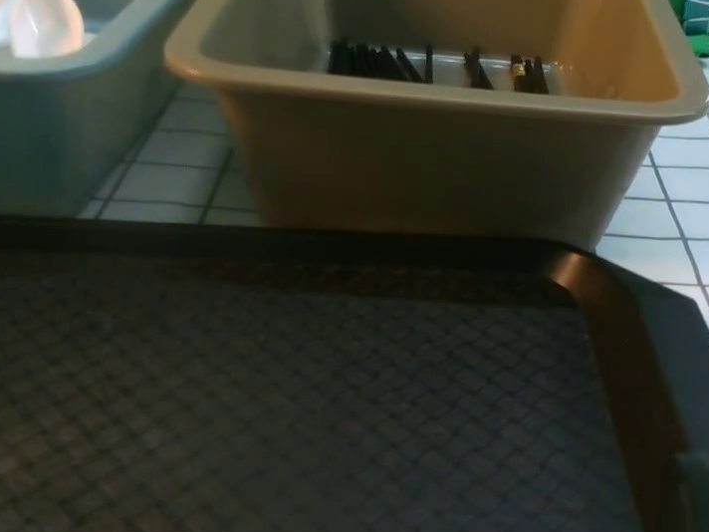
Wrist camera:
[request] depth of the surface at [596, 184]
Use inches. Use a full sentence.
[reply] The estimated depth of the surface at [596, 184] from the camera is 15.6 inches.
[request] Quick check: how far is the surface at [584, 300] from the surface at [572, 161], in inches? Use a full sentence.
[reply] The surface at [584, 300] and the surface at [572, 161] are 2.4 inches apart.
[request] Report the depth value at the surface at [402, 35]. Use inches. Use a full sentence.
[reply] The estimated depth of the surface at [402, 35] from the camera is 24.6 inches.
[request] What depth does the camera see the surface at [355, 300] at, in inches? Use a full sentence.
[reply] Along the camera's viewing axis, the surface at [355, 300] is 14.9 inches out.
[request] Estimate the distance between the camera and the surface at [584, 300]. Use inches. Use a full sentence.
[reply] The distance between the camera and the surface at [584, 300] comes out to 14.9 inches.
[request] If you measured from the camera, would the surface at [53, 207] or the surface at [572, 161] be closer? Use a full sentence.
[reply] Checking the surface at [53, 207] against the surface at [572, 161], the one with less depth is the surface at [572, 161].
